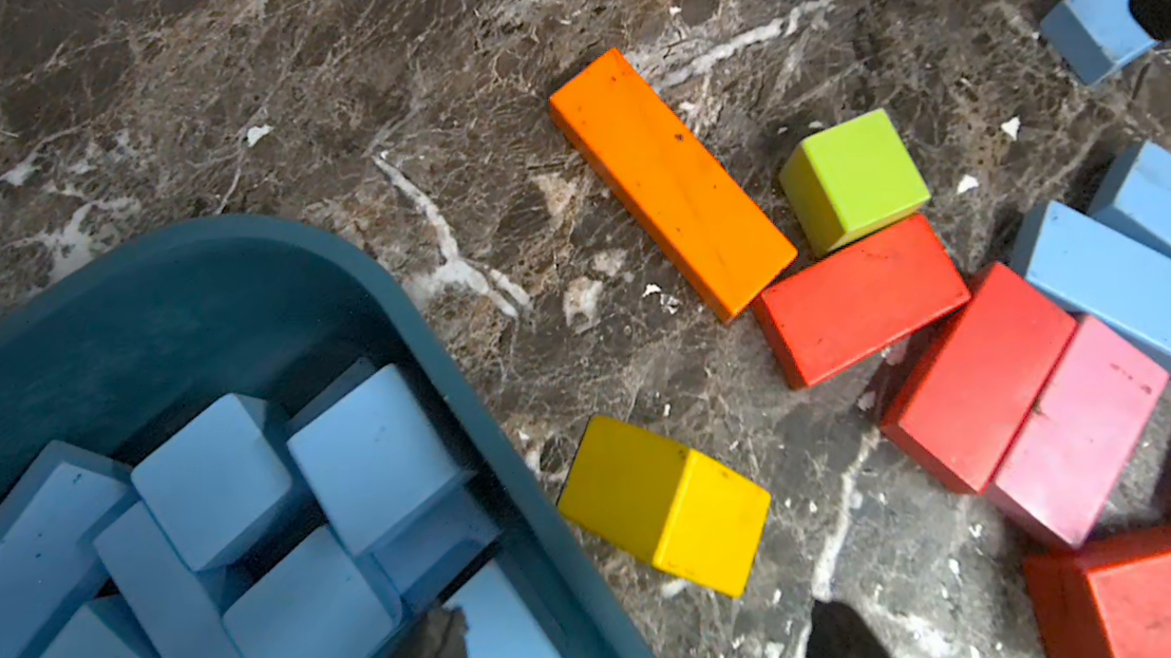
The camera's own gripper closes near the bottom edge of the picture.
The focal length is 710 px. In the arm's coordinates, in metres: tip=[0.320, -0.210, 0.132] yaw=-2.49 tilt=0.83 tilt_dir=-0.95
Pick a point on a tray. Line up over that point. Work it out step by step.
Tray: at (289, 241)
Where the gripper would land: (617, 593)
Error right in the picture ≈ -0.074 m
Error up in the picture ≈ 0.068 m
Picture right, in the arm's axes = (cos(yaw), sin(yaw)) = (cos(-2.49), sin(-2.49)) = (-0.795, -0.606)
Picture up, in the arm's axes = (-sin(yaw), cos(yaw)) = (0.606, -0.795)
Move = error right × picture right + error up × picture up = -0.074 × (-0.795, -0.606) + 0.068 × (0.606, -0.795) = (0.100, -0.009) m
Goal = tip + move = (0.320, -0.210) + (0.100, -0.009) = (0.420, -0.219) m
Length of the move = √(0.100² + (-0.009)²) = 0.100 m
Already lined up (within 0.02 m)? 0.100 ≥ 0.02, so no
